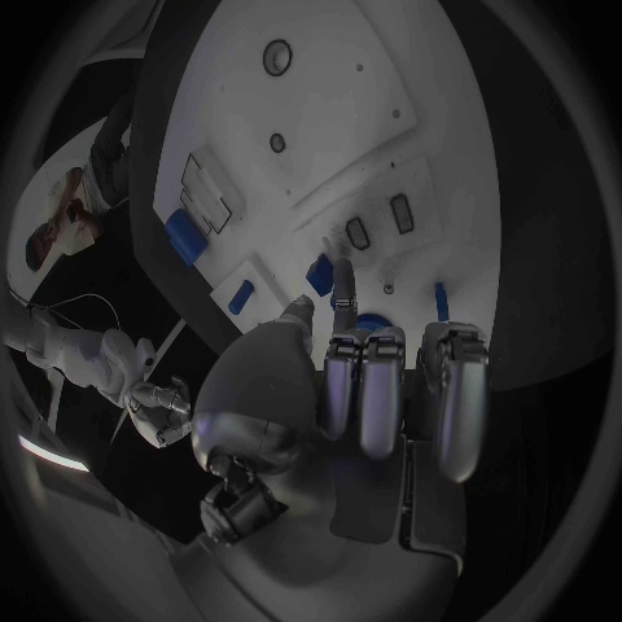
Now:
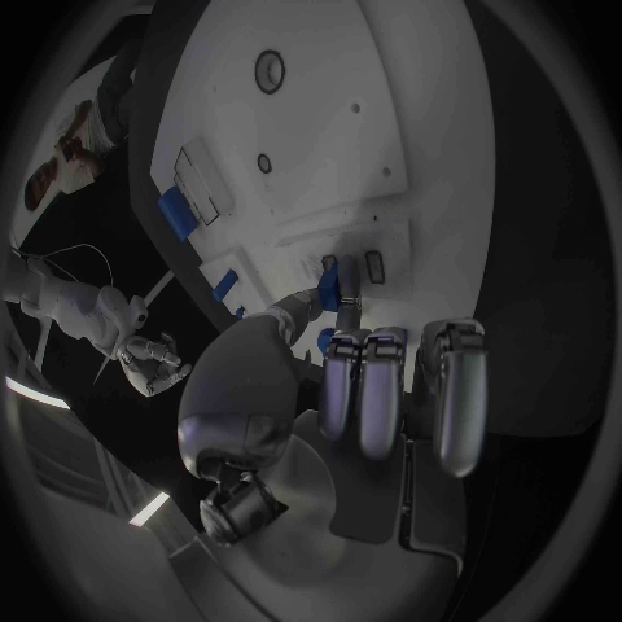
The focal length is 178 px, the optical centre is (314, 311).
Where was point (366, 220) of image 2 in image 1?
[384, 170]
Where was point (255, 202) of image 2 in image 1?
[268, 193]
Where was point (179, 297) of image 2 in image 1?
[191, 347]
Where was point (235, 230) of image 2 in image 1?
[247, 234]
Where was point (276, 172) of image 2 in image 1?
[291, 148]
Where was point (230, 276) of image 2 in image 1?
[244, 288]
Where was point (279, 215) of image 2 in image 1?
[296, 193]
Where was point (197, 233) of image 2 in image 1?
[206, 257]
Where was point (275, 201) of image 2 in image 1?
[291, 179]
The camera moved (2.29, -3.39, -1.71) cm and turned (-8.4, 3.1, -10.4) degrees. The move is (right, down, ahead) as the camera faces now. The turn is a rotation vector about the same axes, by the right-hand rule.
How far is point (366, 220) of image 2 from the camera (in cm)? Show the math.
Same point in image 1: (384, 170)
Lens distortion: too large to triangulate
Depth ≈ 11.1 cm
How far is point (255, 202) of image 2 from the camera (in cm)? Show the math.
Same point in image 1: (268, 193)
Lens distortion: too large to triangulate
Depth ≈ 14.7 cm
